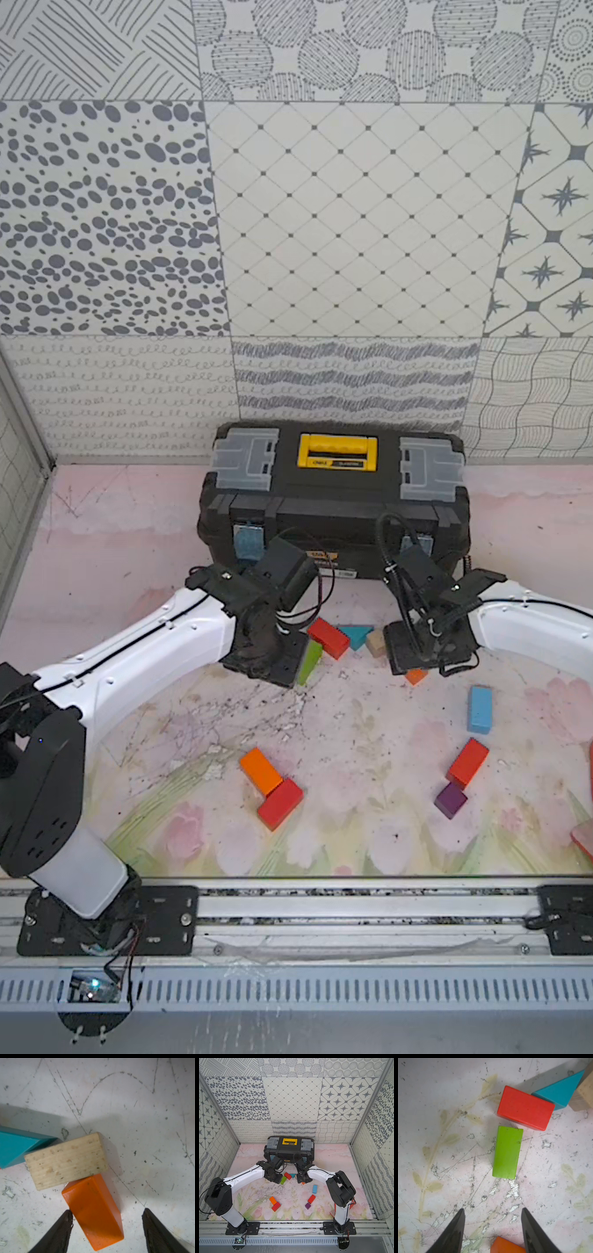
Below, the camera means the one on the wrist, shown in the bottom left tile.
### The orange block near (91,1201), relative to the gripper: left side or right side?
Left, judging by the image.

